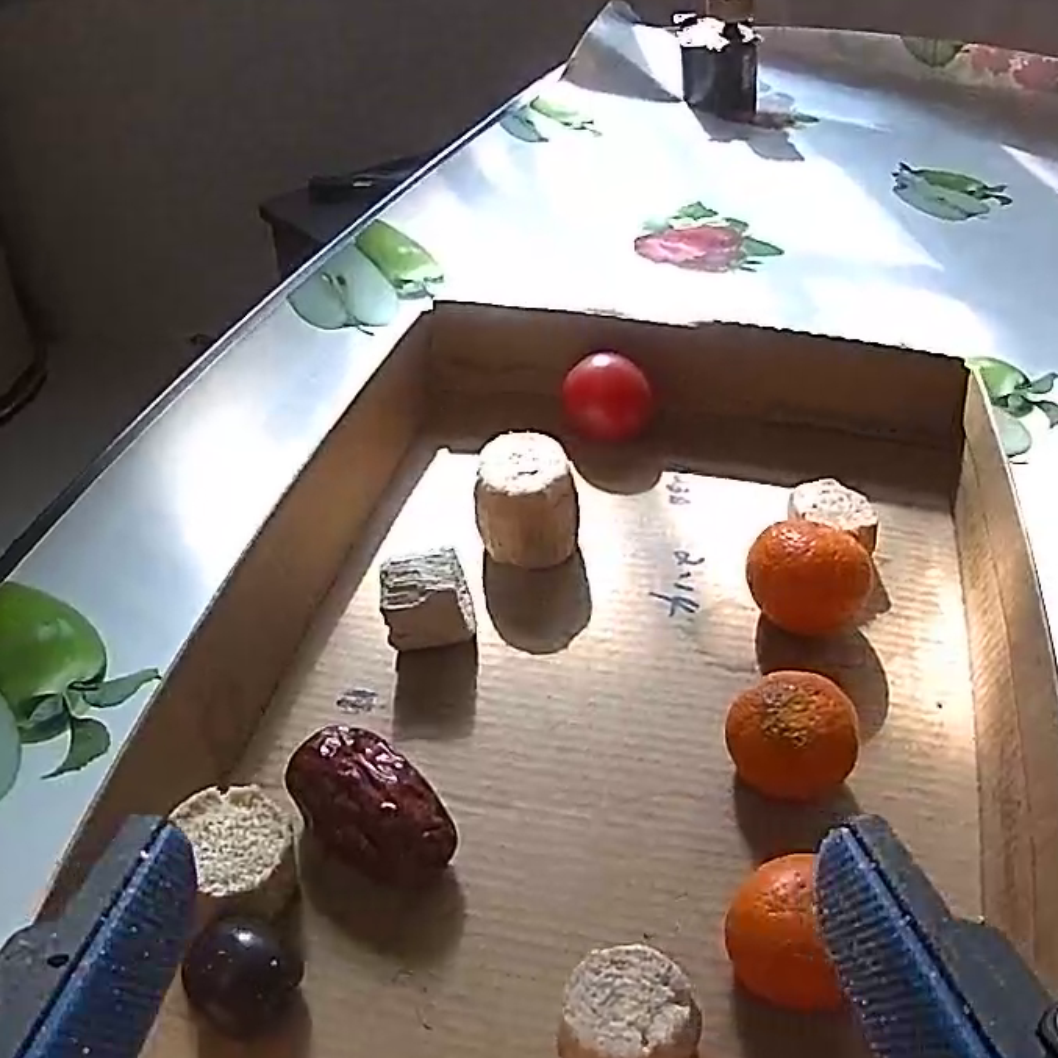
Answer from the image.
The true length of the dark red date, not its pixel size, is 4.3 cm.
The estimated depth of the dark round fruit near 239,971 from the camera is 18.4 cm.
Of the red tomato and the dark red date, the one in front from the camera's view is the dark red date.
